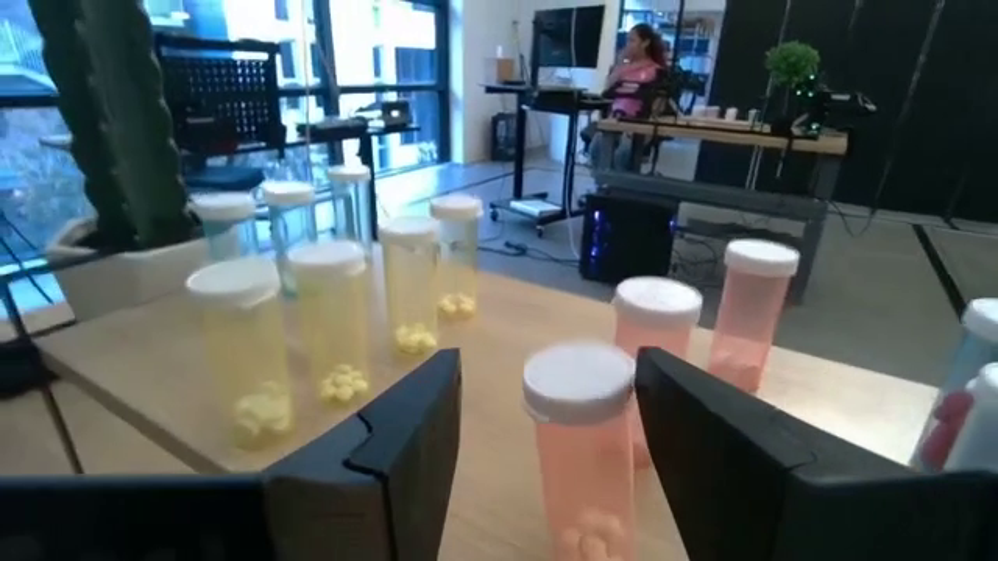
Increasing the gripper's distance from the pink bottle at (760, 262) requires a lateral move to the left.
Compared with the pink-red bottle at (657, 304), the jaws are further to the left in the image.
